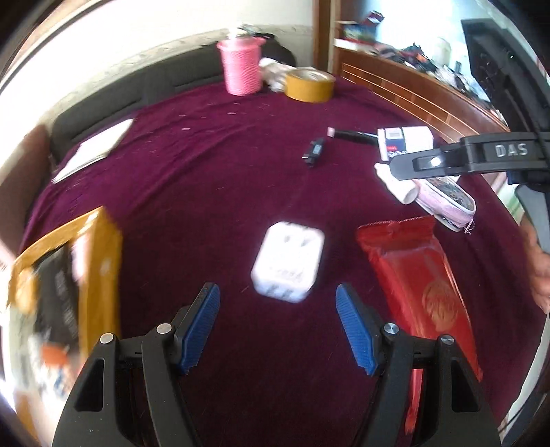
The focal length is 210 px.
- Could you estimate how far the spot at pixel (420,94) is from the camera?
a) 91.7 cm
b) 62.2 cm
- b
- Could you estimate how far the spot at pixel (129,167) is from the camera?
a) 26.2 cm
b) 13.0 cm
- a
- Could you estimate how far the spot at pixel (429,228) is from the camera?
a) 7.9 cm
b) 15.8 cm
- b
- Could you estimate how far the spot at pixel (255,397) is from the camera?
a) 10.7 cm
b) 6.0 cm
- a
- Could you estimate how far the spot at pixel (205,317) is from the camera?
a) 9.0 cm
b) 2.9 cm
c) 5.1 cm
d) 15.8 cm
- a
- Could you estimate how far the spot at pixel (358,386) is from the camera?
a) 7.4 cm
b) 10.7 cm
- b
